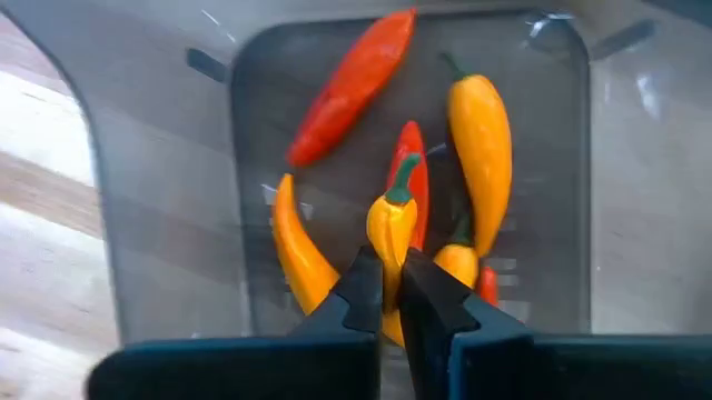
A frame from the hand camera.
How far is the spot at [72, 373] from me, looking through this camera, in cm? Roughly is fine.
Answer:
13
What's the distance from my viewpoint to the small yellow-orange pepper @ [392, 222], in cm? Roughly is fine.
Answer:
10
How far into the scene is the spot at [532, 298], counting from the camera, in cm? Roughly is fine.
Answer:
13
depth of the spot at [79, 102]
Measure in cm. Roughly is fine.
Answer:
12
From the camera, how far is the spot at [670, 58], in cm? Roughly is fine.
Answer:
12
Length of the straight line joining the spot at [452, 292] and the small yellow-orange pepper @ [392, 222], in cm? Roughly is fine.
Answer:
3
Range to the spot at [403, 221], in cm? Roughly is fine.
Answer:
11
